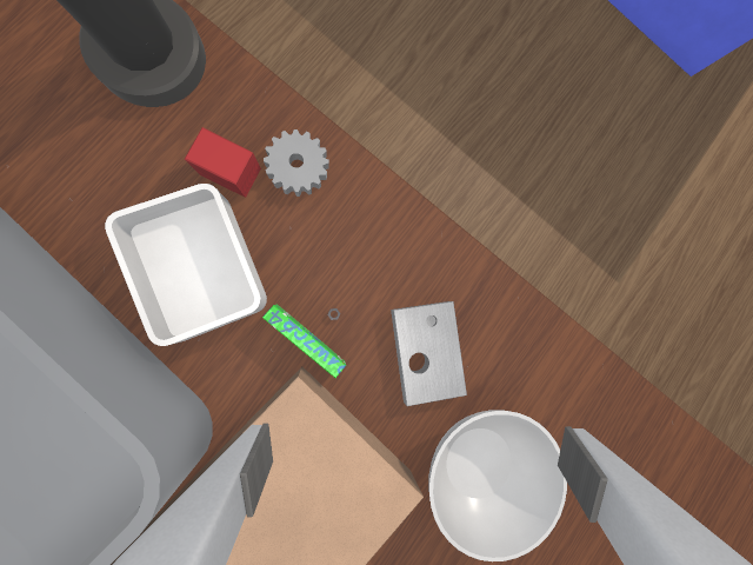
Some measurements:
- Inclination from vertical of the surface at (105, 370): 0°
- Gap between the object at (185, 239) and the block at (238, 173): 0.8 cm
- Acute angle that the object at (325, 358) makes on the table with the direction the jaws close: 40°
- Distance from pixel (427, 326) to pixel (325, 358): 9.2 cm
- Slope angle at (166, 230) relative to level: 0°
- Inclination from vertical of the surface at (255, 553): 90°
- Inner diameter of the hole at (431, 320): 1.0 cm
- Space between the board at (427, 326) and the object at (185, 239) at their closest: 10.9 cm
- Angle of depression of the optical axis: 82°
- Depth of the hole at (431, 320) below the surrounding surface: 0.5 cm
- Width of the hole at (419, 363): 1.8 cm
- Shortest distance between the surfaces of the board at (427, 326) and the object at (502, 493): 1.7 cm
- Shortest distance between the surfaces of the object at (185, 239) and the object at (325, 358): 0.7 cm
